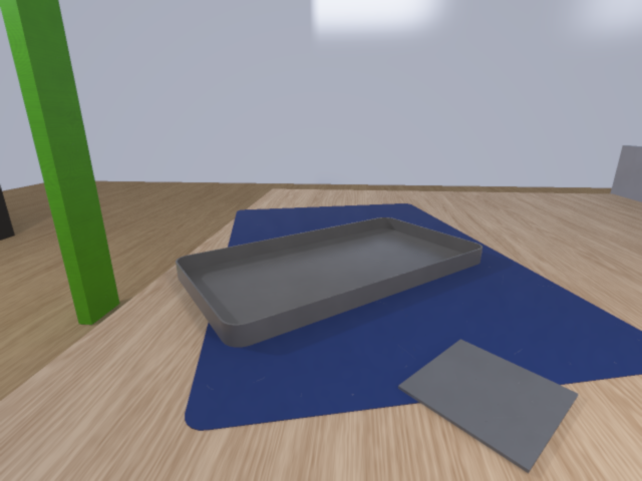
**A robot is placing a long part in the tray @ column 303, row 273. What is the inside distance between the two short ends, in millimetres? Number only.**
397

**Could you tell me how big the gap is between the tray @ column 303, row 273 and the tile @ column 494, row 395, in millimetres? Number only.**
108

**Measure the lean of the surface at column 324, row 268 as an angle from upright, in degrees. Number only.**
90

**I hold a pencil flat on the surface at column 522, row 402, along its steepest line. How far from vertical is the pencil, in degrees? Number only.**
90

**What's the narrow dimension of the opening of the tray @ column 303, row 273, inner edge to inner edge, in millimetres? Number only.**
213

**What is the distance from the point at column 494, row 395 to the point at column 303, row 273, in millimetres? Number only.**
283

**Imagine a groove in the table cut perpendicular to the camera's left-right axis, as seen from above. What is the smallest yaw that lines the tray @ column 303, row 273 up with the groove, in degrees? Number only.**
56

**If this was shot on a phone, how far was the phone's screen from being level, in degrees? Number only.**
72

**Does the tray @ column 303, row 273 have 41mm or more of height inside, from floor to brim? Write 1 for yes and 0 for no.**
0

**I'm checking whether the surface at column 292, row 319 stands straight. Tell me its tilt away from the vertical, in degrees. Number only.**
0

